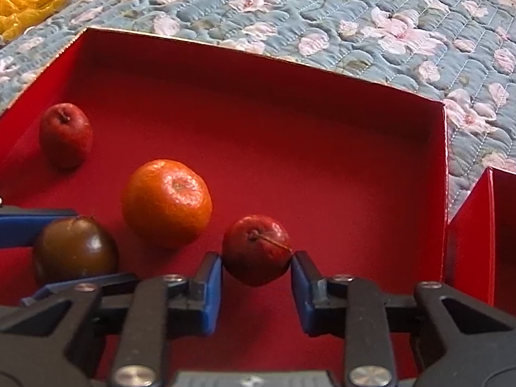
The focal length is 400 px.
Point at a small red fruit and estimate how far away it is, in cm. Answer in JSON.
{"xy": [257, 249], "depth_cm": 13.5}
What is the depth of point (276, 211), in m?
0.201
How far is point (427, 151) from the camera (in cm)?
21.9
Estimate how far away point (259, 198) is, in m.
0.206
